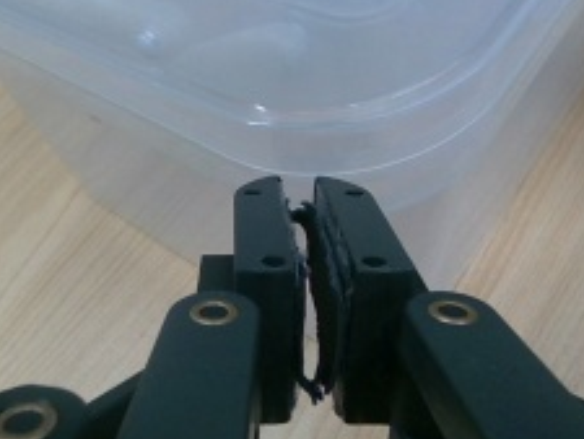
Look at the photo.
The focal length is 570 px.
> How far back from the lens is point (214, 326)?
Roughly 2.8 inches
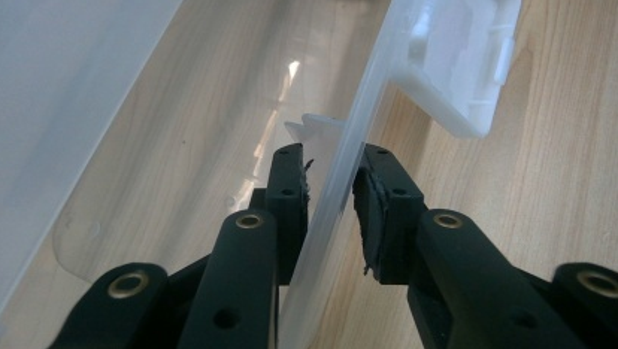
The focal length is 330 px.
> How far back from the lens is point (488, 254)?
Roughly 2.5 inches
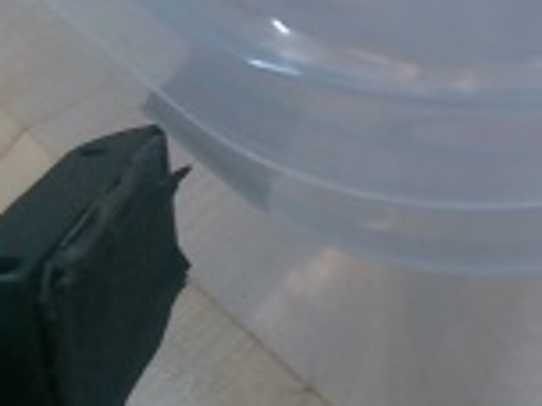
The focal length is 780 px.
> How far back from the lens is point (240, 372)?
Roughly 6.4 inches
